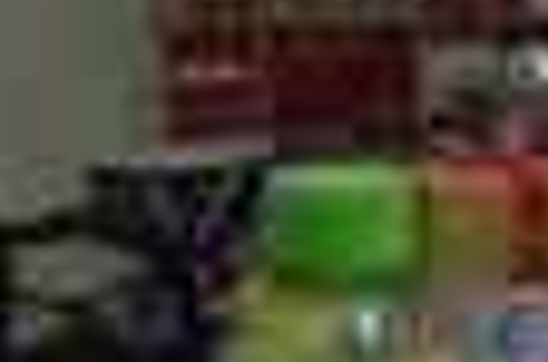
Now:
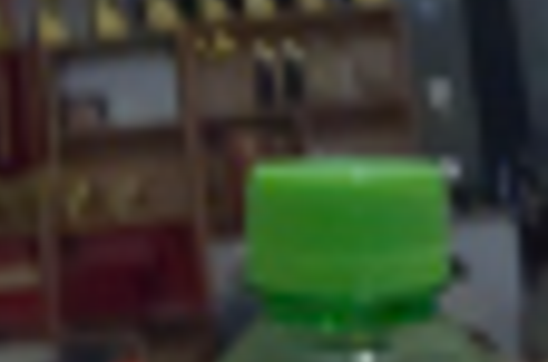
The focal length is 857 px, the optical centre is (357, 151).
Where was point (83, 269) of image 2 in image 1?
[294, 65]
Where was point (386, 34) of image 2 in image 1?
out of view
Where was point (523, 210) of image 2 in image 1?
out of view
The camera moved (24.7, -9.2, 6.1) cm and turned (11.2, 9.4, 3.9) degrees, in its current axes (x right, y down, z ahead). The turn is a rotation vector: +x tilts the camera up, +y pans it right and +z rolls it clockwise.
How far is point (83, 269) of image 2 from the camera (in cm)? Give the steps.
Match in image 1: (294, 65)
Lens distortion: too large to triangulate
Depth by eye: about 291.0 cm
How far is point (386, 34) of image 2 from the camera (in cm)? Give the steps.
Match in image 1: out of view, so can't triangulate
Depth by eye: about 311.9 cm
